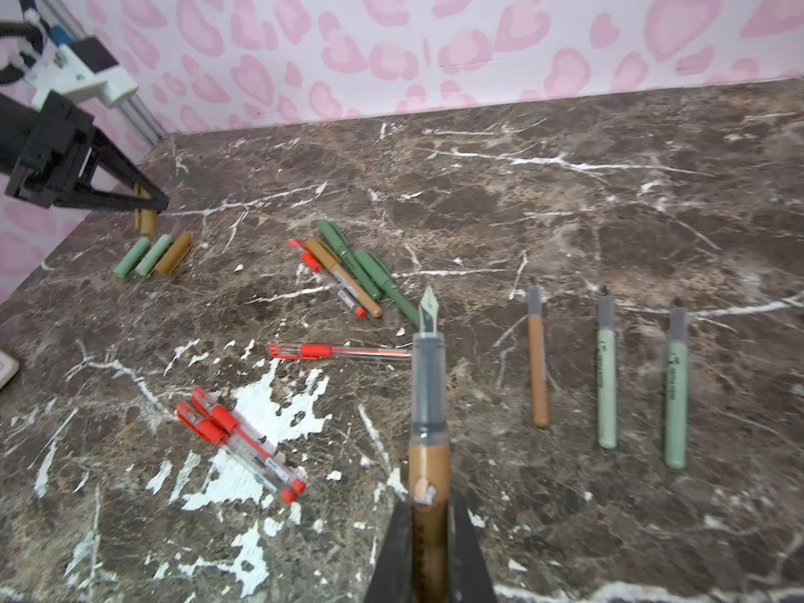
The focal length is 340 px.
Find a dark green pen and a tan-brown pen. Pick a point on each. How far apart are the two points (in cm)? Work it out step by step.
Dark green pen: at (333, 235), depth: about 38.2 cm
Tan-brown pen: at (537, 342), depth: about 26.7 cm
Difference in the image plane: about 21.6 cm
Depth difference = 38.2 - 26.7 = 11.5 cm
Total distance = sqrt(difference in the image plane^2 + depth difference^2) = sqrt(21.6^2 + 11.5^2) = 24.5 cm
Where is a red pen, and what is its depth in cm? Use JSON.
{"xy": [326, 279], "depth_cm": 36.5}
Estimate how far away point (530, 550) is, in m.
0.21
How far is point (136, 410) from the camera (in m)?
0.33
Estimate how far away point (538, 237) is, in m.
0.34
